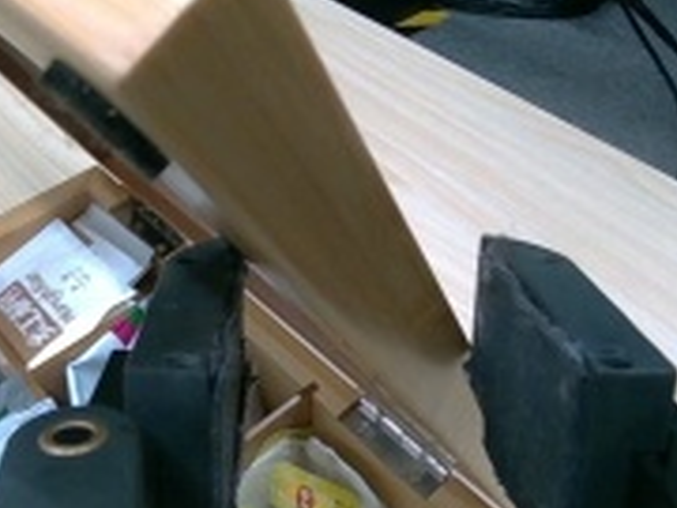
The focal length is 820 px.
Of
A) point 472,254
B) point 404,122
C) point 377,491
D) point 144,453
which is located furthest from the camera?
point 404,122

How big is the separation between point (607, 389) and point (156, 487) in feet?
0.131

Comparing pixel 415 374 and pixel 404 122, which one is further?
pixel 404 122

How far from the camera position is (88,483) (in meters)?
0.061

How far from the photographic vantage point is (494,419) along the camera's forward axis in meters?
0.096

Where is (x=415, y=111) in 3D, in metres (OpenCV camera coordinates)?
(0.047, -0.088, 0.508)

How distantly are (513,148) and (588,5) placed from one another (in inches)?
57.17

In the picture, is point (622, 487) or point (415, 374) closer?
point (622, 487)

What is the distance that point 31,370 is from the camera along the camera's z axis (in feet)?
0.903

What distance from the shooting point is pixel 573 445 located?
75mm

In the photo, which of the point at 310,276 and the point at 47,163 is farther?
the point at 47,163

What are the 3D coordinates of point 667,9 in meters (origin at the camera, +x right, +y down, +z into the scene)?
(0.718, -0.537, 1.829)

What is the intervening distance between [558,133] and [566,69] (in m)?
1.242

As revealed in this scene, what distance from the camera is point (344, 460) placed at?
10.65 inches

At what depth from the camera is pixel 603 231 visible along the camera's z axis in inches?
17.32

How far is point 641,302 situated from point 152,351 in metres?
0.372

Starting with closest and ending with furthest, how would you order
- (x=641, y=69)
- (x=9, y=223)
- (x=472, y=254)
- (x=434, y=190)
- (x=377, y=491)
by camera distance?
(x=377, y=491) → (x=9, y=223) → (x=472, y=254) → (x=434, y=190) → (x=641, y=69)

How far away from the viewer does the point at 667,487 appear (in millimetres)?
71

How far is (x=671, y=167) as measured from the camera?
145.8 centimetres

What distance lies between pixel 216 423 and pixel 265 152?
25 millimetres

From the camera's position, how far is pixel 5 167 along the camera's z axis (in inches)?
18.11

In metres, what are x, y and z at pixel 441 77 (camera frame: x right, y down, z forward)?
(0.066, -0.115, 0.535)
